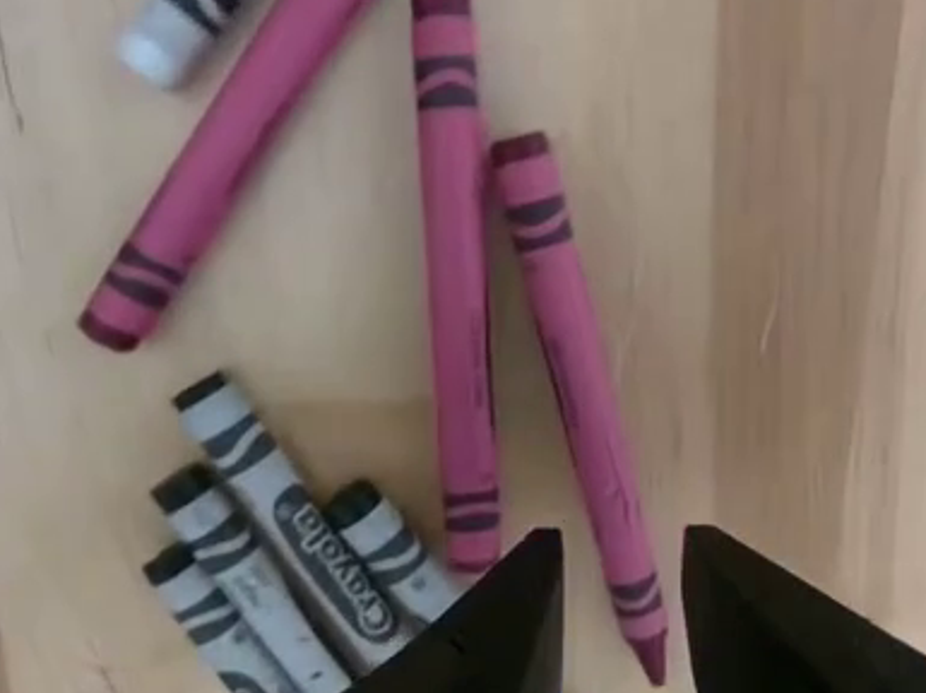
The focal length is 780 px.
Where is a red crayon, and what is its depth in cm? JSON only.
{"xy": [453, 131], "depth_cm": 10.4}
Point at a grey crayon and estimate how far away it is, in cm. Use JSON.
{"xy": [229, 646], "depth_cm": 11.8}
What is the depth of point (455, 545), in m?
0.12
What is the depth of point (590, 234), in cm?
11.6
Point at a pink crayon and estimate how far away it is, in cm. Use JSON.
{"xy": [523, 155], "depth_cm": 10.6}
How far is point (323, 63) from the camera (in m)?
0.10
